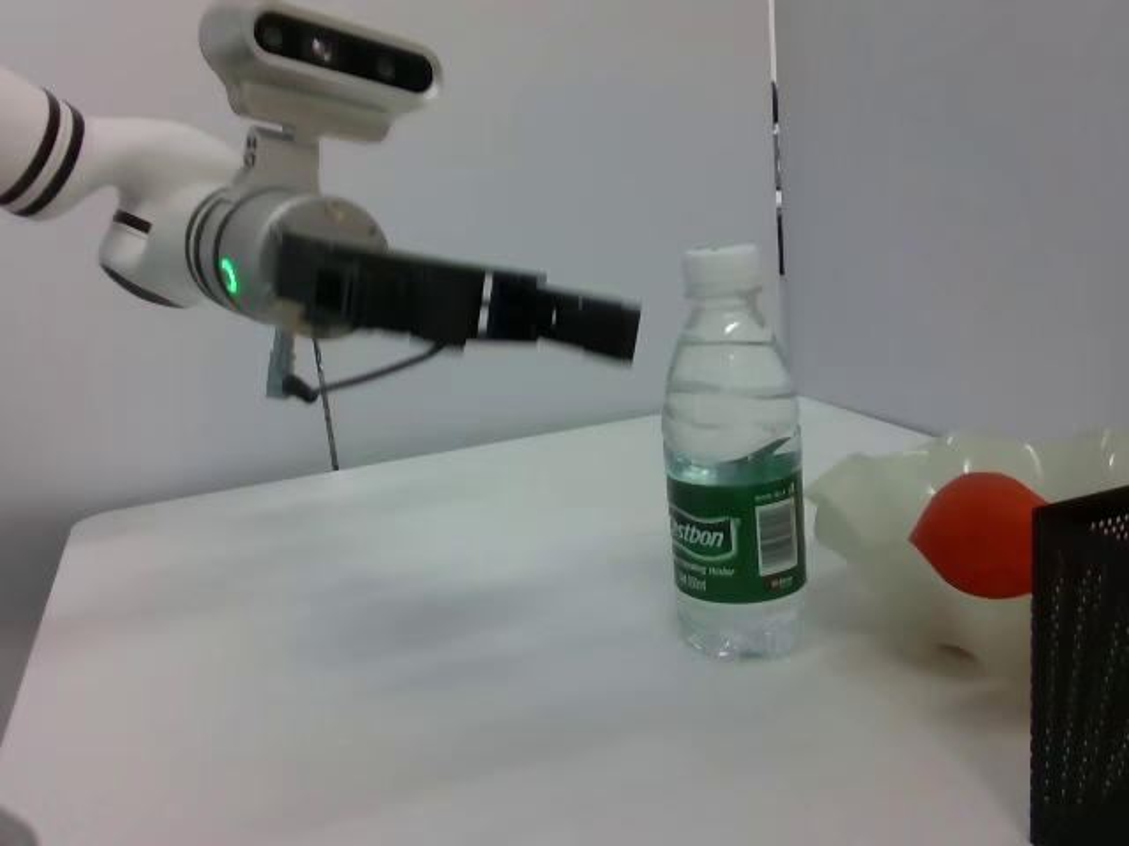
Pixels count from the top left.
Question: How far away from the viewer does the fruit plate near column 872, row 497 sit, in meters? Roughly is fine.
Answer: roughly 0.54 m

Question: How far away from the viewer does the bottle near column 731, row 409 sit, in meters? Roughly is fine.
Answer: roughly 0.45 m

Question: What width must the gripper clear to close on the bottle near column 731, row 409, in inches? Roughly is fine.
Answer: roughly 2 in

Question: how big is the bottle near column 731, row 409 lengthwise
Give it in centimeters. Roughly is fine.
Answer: roughly 18 cm

